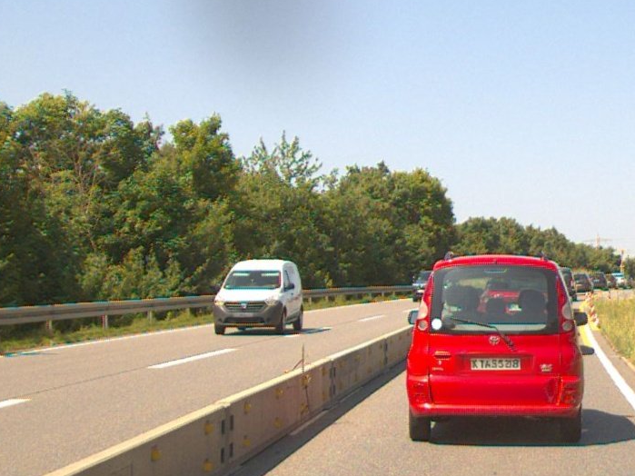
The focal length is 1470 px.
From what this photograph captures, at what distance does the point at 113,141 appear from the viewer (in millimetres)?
55652

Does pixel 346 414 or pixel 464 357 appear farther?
pixel 346 414

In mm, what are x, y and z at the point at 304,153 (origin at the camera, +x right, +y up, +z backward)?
(-603, 4033, -73870)

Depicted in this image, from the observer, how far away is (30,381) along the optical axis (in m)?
20.7

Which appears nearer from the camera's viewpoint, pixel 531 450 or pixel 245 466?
pixel 245 466

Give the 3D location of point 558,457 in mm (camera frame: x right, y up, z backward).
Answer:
(2000, -1748, -12079)

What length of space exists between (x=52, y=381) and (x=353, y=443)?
8.63 m

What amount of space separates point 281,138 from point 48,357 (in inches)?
1855

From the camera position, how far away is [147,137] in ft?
218

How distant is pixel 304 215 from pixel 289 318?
36451 mm

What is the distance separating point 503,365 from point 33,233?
32.9 metres

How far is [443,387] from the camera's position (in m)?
13.0

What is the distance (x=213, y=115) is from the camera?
6729 cm

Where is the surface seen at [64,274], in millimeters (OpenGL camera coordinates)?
(-7276, -1030, -44090)

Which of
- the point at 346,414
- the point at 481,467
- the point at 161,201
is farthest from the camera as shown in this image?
the point at 161,201

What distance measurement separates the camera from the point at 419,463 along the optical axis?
38.8ft

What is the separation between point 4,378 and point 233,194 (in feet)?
161

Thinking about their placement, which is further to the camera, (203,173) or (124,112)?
(203,173)

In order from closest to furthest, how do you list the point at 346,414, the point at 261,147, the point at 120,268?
the point at 346,414, the point at 120,268, the point at 261,147

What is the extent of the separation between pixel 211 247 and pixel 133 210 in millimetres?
4737

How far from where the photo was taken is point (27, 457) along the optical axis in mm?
12472

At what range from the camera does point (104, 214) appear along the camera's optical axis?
5340cm

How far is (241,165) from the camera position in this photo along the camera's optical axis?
66.5 m
